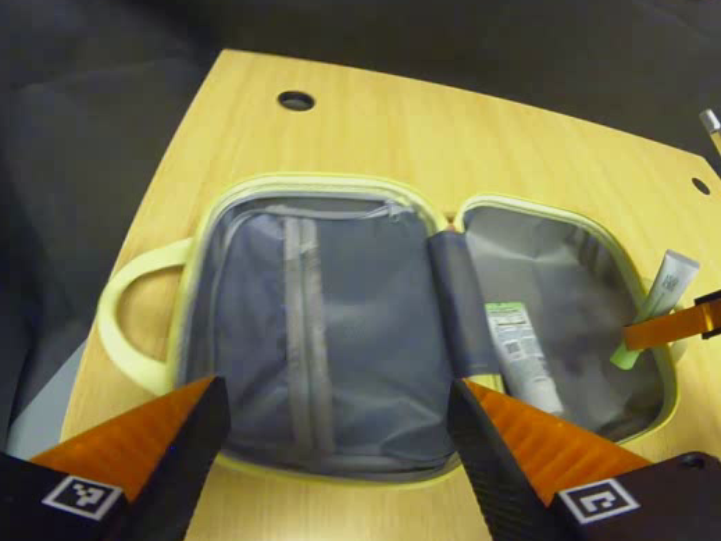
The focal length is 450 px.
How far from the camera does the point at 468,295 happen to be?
32.4cm

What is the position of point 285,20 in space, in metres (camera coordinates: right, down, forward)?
(-0.108, -0.405, 0.538)

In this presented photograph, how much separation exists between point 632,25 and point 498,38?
22.7 cm

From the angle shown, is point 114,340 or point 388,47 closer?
point 114,340

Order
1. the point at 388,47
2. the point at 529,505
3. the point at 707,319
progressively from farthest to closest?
the point at 388,47
the point at 707,319
the point at 529,505

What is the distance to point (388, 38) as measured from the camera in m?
0.573

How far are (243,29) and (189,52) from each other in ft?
0.332

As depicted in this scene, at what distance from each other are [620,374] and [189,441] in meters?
0.370

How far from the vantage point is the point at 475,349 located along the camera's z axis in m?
0.295

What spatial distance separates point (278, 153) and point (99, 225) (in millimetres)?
538

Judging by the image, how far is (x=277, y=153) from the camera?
48.4cm

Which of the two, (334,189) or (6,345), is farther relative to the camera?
(6,345)

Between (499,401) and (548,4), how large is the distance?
618 millimetres

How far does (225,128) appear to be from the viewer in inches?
19.46

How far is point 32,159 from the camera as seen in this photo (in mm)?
609

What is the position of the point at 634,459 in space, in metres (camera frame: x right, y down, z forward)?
(0.070, 0.059, 0.090)

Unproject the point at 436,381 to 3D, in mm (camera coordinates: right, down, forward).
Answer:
(52, 87, 293)

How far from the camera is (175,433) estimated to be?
11.0cm

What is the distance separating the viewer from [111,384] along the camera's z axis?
0.918ft

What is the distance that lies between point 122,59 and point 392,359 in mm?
635

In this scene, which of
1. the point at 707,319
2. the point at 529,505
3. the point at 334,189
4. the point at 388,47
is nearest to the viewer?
the point at 529,505

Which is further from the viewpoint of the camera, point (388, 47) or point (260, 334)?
point (388, 47)

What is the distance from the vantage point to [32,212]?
0.692 meters
